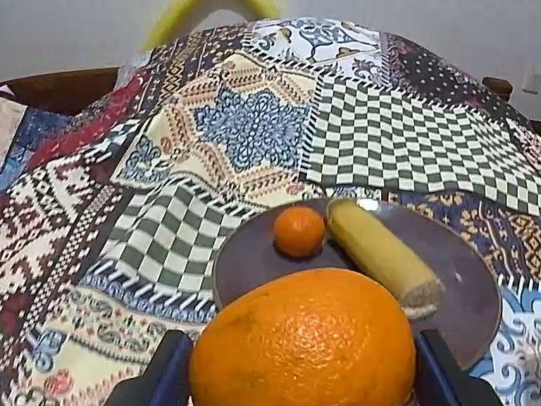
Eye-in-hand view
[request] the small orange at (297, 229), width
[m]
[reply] 0.036 meters
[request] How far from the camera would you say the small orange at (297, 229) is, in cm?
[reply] 30.7 centimeters
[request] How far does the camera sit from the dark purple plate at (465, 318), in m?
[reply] 0.264 meters
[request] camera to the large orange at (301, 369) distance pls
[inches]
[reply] 3.6 inches
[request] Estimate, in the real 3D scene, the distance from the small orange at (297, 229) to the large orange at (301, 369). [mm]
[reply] 218 millimeters
